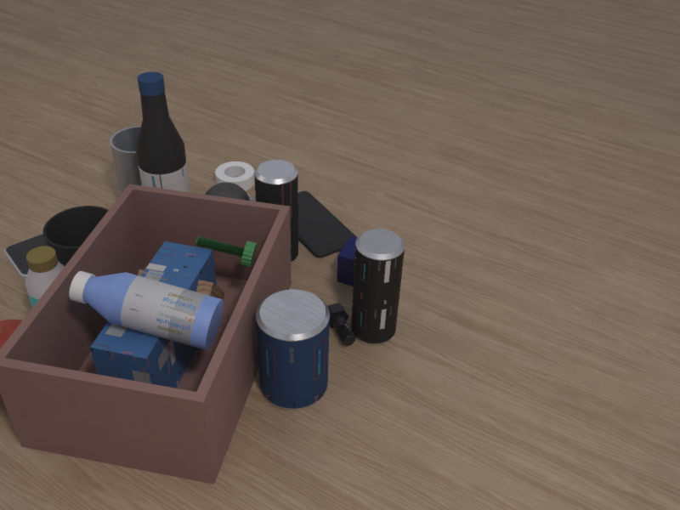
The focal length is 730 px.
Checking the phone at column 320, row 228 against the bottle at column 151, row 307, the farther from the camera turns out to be the phone.
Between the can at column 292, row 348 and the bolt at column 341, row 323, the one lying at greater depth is the bolt.
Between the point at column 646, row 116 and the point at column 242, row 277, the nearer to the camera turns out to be the point at column 242, row 277.
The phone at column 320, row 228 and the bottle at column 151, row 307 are thirty-six centimetres apart.
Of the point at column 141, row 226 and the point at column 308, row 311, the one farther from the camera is the point at column 141, row 226.
